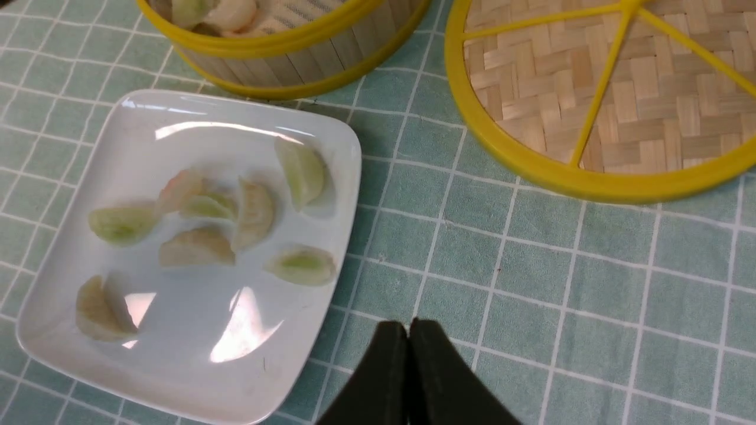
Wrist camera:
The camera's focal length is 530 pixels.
Q: width of the pale dumpling @ 198,247?
A: 28 mm
Q: From end to end, how long is the pale dumpling @ 198,247?
A: 53 mm
